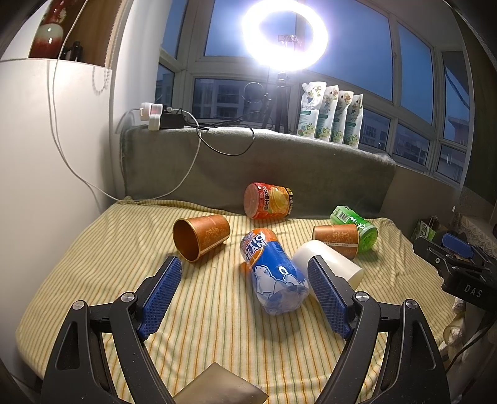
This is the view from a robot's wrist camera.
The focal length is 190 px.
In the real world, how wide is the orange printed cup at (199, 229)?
6.0 centimeters
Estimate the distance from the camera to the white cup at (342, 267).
21.0 centimeters
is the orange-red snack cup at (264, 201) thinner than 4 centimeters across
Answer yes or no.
No
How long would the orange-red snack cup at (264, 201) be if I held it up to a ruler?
11.7 centimeters
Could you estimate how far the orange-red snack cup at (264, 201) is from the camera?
40.8 centimeters
